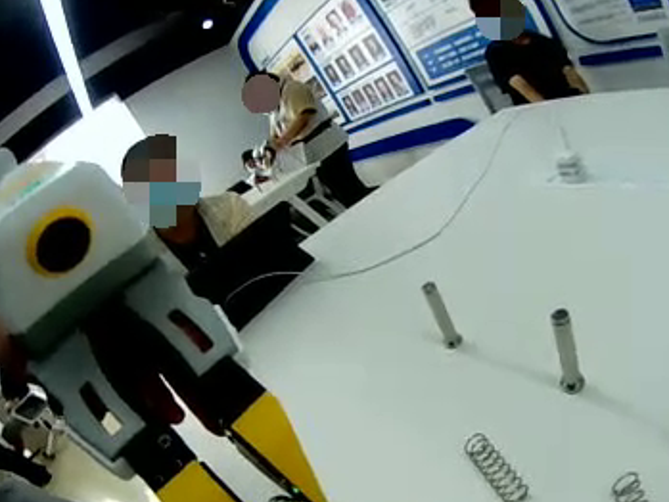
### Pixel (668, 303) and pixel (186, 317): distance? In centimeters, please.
31.6

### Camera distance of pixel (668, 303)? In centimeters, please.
22.4

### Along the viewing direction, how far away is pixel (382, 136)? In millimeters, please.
3597

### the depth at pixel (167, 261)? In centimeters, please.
17.5

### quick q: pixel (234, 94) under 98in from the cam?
no

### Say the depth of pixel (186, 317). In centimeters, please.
16.0

